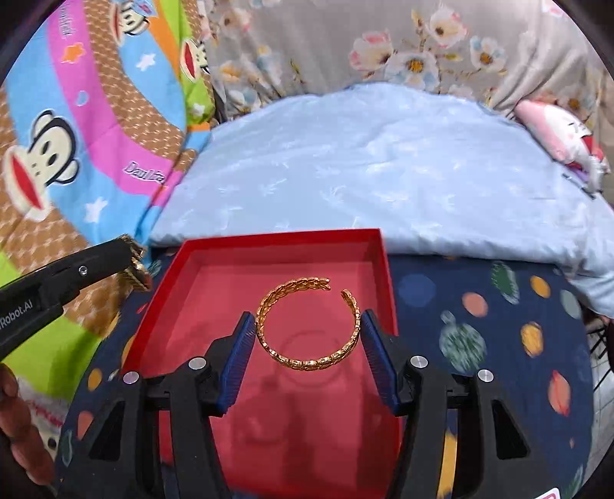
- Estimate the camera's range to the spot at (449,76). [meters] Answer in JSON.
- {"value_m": 0.587}
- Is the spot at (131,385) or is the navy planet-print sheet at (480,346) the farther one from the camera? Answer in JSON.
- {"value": "navy planet-print sheet at (480,346)"}
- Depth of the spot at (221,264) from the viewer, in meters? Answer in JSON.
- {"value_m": 0.293}
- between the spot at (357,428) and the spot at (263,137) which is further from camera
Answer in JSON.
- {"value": "spot at (263,137)"}
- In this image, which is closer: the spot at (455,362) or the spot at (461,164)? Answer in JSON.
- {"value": "spot at (455,362)"}
